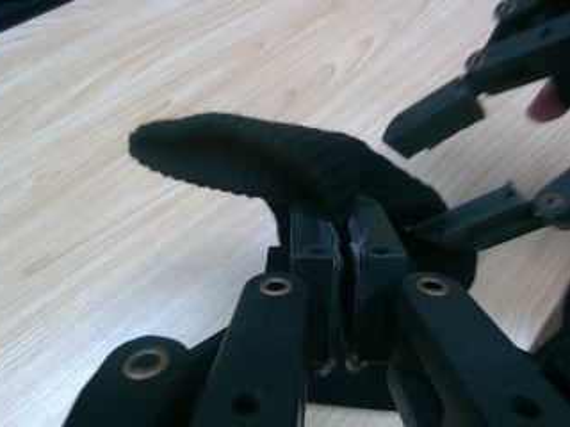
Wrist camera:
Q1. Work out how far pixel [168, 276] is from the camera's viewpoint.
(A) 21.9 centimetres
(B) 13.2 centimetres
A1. (A) 21.9 centimetres

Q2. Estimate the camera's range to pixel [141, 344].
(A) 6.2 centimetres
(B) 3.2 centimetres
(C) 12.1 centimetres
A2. (A) 6.2 centimetres

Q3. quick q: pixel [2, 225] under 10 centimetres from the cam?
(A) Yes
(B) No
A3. (B) No

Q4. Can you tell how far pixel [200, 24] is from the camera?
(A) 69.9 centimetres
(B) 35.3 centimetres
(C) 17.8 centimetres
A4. (B) 35.3 centimetres

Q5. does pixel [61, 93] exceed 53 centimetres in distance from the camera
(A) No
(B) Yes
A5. (A) No

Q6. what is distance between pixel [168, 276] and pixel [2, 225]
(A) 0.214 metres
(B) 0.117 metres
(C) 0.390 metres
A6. (B) 0.117 metres

